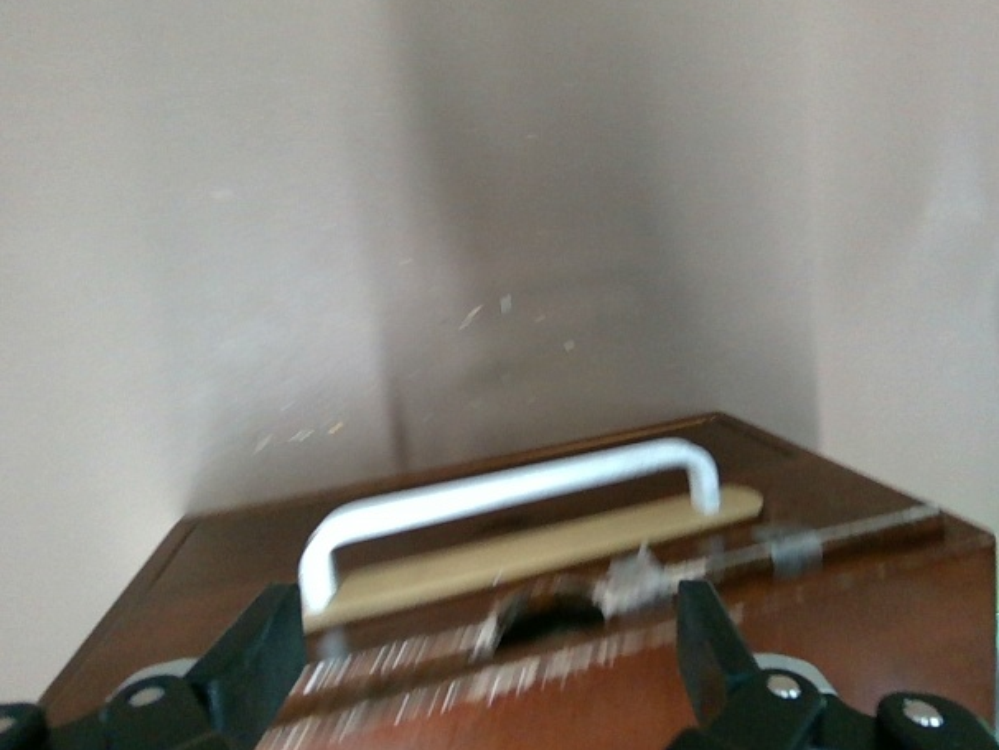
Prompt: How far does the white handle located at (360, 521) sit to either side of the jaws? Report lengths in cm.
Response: 5.4 centimetres to the left

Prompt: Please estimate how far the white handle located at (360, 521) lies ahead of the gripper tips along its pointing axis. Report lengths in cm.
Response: Approximately 7.4 centimetres

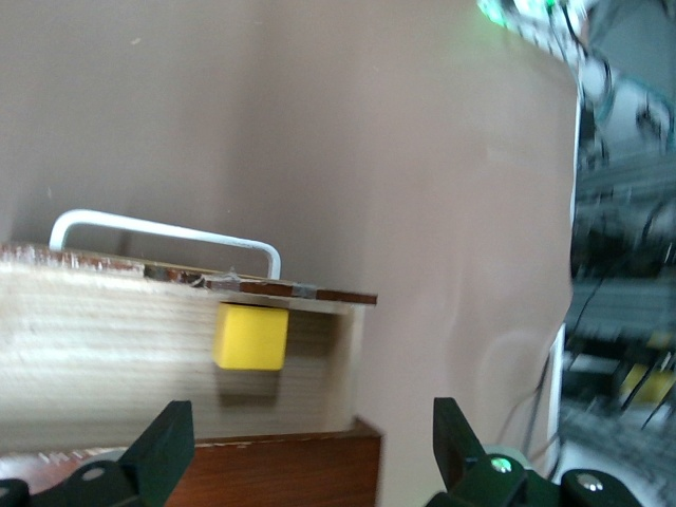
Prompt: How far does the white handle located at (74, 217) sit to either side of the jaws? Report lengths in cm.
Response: 26.1 centimetres to the left

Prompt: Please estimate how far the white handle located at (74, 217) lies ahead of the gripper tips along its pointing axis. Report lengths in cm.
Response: Approximately 25.5 centimetres

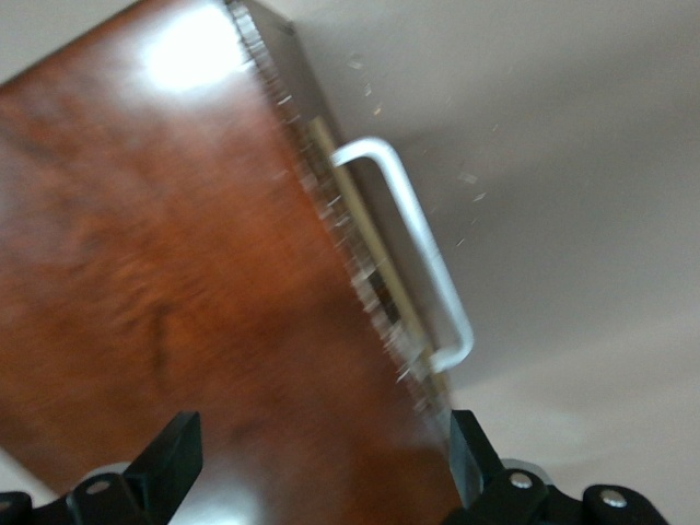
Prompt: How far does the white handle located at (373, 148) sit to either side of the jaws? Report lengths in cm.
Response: 2.2 centimetres to the right

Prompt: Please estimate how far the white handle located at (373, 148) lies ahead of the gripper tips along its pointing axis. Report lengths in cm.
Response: Approximately 9.2 centimetres

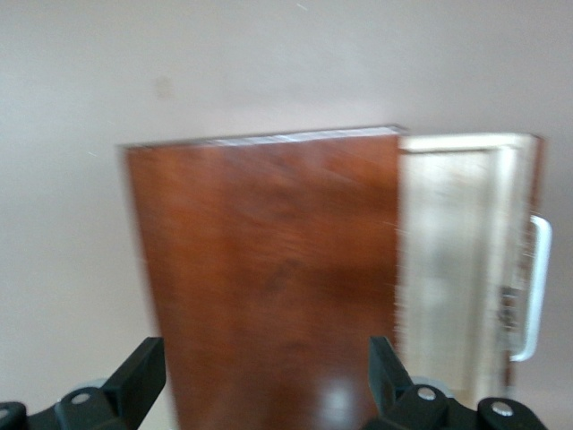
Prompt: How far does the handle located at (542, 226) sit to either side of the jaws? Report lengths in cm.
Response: 25.9 centimetres to the right

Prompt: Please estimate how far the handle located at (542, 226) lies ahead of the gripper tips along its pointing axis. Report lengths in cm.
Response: Approximately 17.9 centimetres

